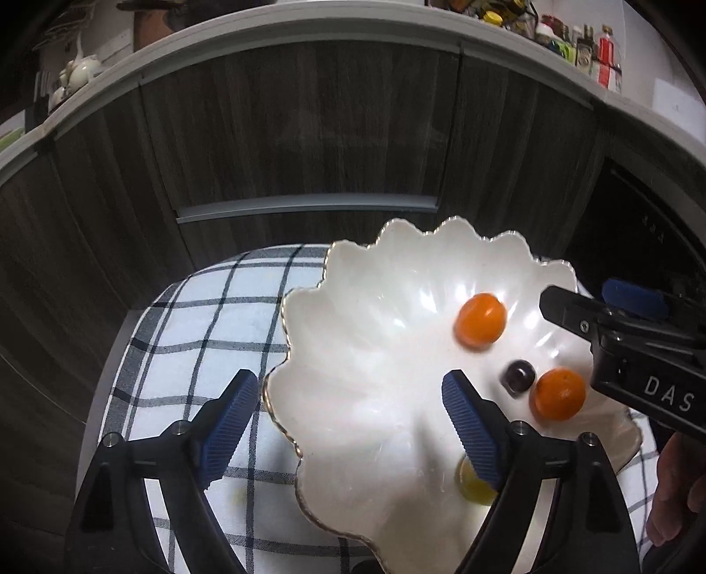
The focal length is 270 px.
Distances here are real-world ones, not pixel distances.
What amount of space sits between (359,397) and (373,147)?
0.430m

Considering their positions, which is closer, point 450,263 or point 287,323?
point 287,323

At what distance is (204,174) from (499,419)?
58.5cm

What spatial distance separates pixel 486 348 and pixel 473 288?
0.061 meters

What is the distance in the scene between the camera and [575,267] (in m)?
0.523

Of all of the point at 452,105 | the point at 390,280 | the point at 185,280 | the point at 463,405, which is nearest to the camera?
the point at 463,405

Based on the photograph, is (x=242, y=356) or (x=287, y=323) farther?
(x=242, y=356)

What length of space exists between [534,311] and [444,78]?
40.6 cm

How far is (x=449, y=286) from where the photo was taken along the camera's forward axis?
0.246m

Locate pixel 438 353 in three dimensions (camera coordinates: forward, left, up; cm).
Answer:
(21.6, -7.4, -4.4)

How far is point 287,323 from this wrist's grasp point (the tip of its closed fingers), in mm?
55

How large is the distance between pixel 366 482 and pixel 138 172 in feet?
2.186

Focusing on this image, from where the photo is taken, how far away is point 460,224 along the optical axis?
235mm

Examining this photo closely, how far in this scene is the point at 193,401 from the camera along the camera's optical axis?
18.1 centimetres

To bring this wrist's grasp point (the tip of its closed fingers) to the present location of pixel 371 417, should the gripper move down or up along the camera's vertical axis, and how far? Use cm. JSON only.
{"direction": "down", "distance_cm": 4.7}

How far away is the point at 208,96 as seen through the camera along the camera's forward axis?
0.327 m

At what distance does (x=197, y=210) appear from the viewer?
19.95 inches

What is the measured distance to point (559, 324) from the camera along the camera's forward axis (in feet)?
0.335

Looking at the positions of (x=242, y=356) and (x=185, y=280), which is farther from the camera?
(x=185, y=280)

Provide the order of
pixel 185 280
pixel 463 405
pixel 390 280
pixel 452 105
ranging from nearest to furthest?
1. pixel 463 405
2. pixel 390 280
3. pixel 185 280
4. pixel 452 105

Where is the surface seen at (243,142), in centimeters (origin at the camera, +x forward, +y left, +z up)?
(40.9, 19.6, 29.2)

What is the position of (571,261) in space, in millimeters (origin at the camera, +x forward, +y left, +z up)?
(536, -588, 105)

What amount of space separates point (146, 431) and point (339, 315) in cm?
19.1

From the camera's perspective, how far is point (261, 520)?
128mm

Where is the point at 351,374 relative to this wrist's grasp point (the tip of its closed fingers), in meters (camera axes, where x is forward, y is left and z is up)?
(0.064, -0.002, -0.019)

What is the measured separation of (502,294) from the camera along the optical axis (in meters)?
0.236

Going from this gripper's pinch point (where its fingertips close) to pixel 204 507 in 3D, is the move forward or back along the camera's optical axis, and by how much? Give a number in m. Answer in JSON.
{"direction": "back", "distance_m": 0.089}
